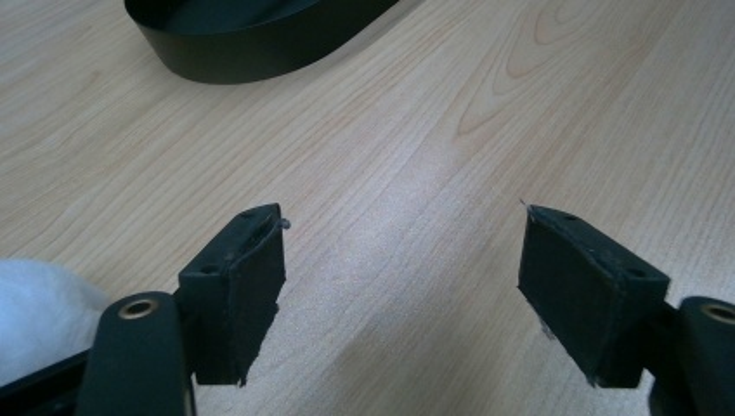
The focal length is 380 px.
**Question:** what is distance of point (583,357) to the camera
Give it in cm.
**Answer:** About 7.6 cm from the camera.

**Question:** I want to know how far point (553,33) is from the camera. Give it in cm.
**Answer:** I'd say 19.8 cm.

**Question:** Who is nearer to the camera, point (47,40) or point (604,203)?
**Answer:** Going with point (604,203).

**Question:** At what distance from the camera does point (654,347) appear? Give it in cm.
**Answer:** 6.6 cm or so.

